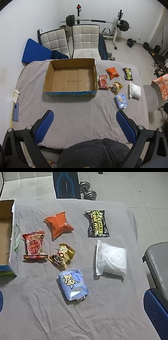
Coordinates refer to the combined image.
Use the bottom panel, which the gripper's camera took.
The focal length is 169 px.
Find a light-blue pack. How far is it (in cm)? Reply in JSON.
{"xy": [73, 283], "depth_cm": 50.4}
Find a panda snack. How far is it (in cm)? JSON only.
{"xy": [62, 256], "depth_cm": 54.2}
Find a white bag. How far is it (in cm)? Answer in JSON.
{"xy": [111, 258], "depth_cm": 54.3}
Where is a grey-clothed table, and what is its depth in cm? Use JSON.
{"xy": [63, 325], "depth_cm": 46.4}
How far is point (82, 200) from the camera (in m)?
0.72
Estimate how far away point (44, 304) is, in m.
0.49
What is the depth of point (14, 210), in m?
0.54
